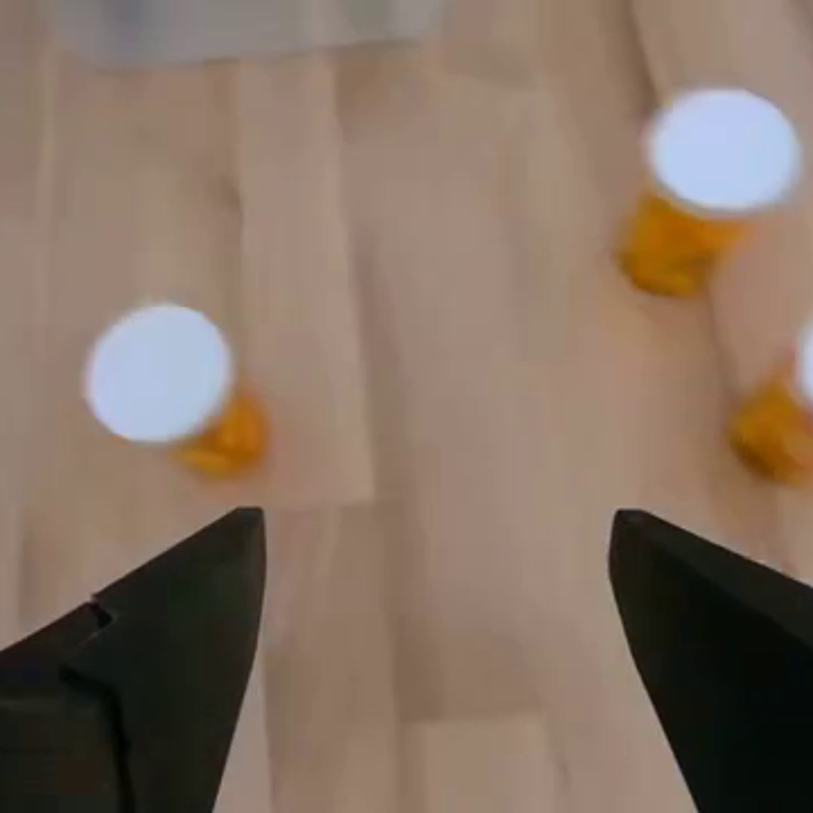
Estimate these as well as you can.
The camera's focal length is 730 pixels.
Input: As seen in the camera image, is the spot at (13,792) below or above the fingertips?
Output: below
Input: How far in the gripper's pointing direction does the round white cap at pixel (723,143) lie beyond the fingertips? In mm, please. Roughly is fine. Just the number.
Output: 148
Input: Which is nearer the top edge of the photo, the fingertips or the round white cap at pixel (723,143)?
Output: the round white cap at pixel (723,143)
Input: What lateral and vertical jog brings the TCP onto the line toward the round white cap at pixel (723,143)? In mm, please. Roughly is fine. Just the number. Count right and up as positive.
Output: (97, 54)
